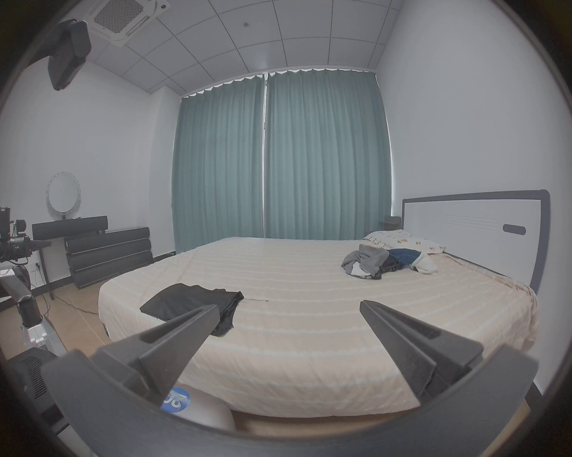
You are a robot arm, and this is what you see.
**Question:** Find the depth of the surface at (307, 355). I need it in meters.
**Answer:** 0.28 m.

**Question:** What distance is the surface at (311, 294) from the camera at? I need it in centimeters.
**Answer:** 55 cm.

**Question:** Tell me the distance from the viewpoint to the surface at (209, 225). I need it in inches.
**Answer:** 86 in.

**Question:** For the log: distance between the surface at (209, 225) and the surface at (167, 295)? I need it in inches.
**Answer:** 75 in.

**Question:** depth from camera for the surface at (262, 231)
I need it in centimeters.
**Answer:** 206 cm.

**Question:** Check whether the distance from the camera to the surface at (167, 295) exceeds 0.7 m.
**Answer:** No.

